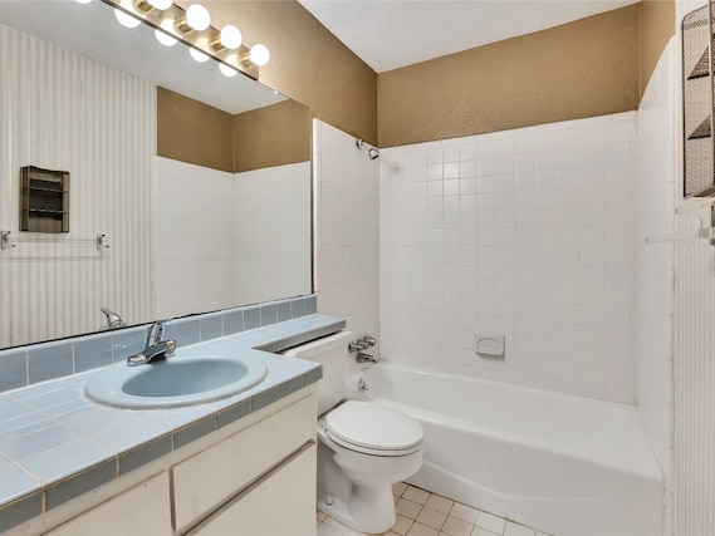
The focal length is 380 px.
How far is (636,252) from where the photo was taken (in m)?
1.99

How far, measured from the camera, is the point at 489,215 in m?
2.36

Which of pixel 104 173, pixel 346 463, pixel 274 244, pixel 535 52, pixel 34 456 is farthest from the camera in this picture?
pixel 535 52

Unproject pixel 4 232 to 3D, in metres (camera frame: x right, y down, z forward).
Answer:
(-0.89, -0.09, 0.93)

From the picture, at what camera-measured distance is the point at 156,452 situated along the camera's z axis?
2.33 feet

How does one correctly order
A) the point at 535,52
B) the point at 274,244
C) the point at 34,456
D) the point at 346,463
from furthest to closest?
the point at 535,52 → the point at 274,244 → the point at 346,463 → the point at 34,456

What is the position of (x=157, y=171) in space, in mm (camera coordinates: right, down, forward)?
(-708, -342, 1331)

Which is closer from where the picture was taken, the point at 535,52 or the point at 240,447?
the point at 240,447

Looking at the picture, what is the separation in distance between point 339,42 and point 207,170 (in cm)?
129

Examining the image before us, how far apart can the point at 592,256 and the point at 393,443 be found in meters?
1.49

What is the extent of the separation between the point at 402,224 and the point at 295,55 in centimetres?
120

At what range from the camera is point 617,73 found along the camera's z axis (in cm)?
206

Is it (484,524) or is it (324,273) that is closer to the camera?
(484,524)

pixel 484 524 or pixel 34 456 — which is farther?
pixel 484 524

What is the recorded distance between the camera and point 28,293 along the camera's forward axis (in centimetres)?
99

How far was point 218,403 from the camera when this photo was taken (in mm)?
860

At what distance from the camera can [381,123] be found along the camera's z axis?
8.83ft

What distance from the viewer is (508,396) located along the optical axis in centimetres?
227

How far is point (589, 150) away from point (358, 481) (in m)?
2.01

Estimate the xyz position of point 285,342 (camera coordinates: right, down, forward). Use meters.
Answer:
(-0.28, 0.29, 1.49)

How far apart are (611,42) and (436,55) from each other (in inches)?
36.6

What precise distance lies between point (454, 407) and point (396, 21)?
2.25 m

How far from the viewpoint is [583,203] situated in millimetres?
2133
